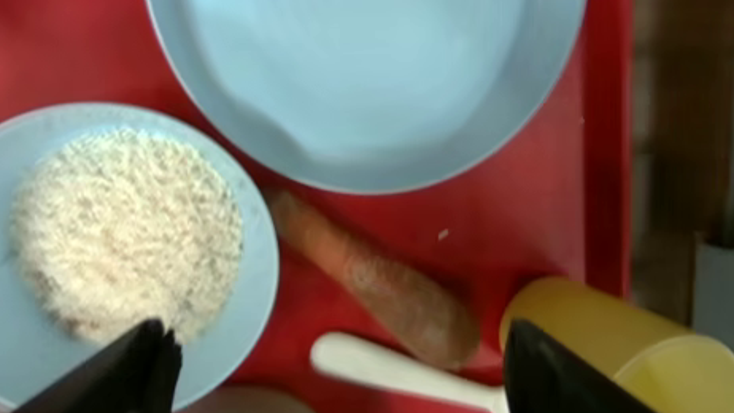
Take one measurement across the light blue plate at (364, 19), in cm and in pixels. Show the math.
Real size ~ 17.3 cm
Edge pixels: (158, 34), (577, 34)
Size in the image = 577 - 158 = 419 px
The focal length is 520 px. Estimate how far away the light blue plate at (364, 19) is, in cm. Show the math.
Depth = focal length * real size / size in the image = 520 * 17.3 / 419 = 21.5 cm
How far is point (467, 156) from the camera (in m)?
0.23
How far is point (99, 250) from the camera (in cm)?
20.2
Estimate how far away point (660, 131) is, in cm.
27.2
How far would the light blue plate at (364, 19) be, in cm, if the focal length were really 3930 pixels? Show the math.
Depth = focal length * real size / size in the image = 3930 * 17.3 / 419 = 162.3 cm
